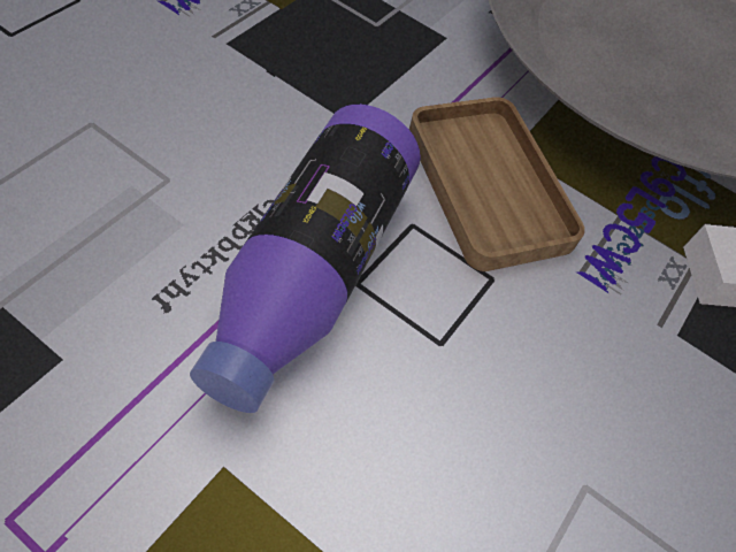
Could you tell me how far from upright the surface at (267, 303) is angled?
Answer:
about 67 degrees
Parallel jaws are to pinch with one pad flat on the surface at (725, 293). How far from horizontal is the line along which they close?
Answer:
about 0 degrees
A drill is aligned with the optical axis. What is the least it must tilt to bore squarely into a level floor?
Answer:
about 33 degrees
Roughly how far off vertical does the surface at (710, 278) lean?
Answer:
about 0 degrees
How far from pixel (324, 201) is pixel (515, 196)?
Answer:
about 12.8 centimetres
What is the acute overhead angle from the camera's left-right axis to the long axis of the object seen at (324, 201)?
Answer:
about 67 degrees
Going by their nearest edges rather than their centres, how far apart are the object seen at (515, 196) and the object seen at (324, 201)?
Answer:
about 1.6 centimetres
